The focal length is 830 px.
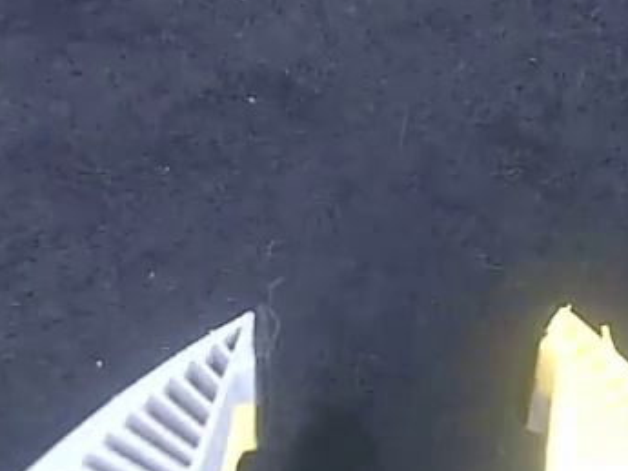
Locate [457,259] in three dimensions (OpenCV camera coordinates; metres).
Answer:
(0.029, 0.005, 0.166)

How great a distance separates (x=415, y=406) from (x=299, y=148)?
5.7cm

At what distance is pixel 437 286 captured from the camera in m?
0.165

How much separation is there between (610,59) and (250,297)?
88 millimetres

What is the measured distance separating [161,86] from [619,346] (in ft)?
0.358

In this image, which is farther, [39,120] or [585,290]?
[585,290]

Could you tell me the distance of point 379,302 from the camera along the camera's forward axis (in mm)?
163

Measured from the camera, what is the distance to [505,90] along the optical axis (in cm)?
16.3

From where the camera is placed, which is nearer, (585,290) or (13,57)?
(13,57)

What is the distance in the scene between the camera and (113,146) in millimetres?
149

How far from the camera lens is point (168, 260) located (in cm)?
15.3

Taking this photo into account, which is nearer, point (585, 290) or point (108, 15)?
point (108, 15)

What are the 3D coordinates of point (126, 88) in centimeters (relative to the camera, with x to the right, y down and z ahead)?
(-3.3, -2.6, 14.8)

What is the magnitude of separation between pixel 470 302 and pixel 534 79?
0.154 ft

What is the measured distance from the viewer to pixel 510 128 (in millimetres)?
165

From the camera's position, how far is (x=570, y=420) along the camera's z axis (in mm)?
102

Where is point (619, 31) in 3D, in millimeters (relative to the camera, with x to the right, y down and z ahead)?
(63, -42, 167)

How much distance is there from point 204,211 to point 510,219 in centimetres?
6.2

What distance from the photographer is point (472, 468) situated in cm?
17.1

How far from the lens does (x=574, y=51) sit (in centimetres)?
16.6

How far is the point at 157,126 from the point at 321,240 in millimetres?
37
